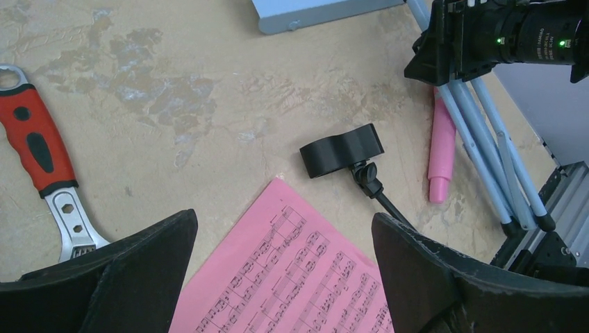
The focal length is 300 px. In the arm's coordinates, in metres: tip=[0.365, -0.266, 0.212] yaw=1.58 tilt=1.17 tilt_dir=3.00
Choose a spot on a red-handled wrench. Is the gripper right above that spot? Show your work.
Red-handled wrench: pixel (37, 148)
Spot straight below the gripper: (230, 242)
Gap right in the picture ≈ -0.181 m
Gap up in the picture ≈ 0.076 m
Picture right, in the arm's axes = (cos(yaw), sin(yaw)) = (cos(1.58), sin(1.58)) = (-0.009, 1.000)
Picture up, in the arm's axes = (-sin(yaw), cos(yaw)) = (-1.000, -0.009)
Move = gap right × picture right + gap up × picture up = -0.181 × (-0.009, 1.000) + 0.076 × (-1.000, -0.009) = (-0.074, -0.182) m
Goal = tip + move = (0.365, -0.266) + (-0.074, -0.182) = (0.291, -0.448) m
Distance to move = √((-0.074)² + (-0.182)²) = 0.196 m
Lined up (within 0.02 m)? 0.196 ≥ 0.02, so no
